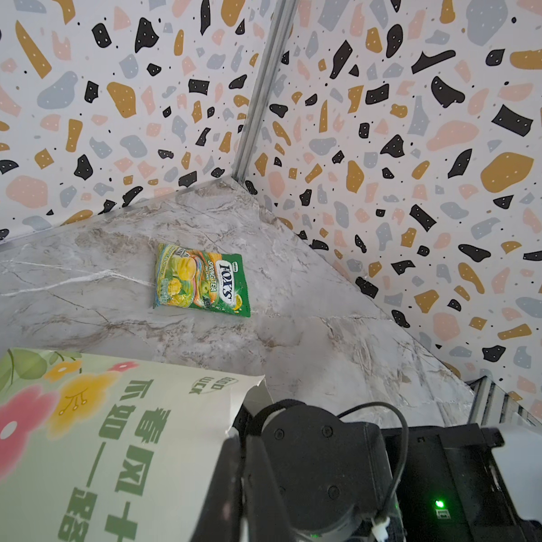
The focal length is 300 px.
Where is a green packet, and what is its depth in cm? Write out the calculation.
Position in the image: (200, 279)
Edges: (155, 274), (246, 284)
Size in pixels = √((246 − 155)² + (284 − 274)²) = 92 px
Real size ≈ 16.0 cm
Distance = focal length × real size ÷ size in pixels = 300 × 16.0 ÷ 92 = 52.2 cm
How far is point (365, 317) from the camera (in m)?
0.63
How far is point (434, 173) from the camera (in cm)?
56.1
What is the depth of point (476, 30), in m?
0.46
